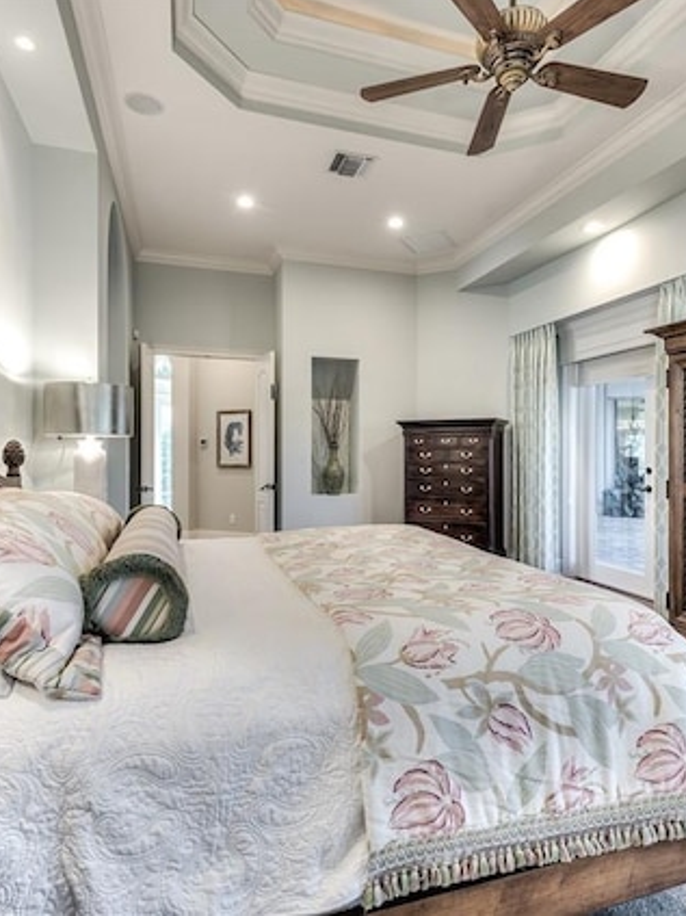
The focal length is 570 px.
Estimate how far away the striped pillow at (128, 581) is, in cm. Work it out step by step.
Endpoints: (142, 505), (142, 643)
True span ≈ 29.1 cm
Apparent span = 643 − 505 = 138 px
Depth = focal length × true span ÷ apparent span = 570 × 29.1 ÷ 138 = 120.2 cm
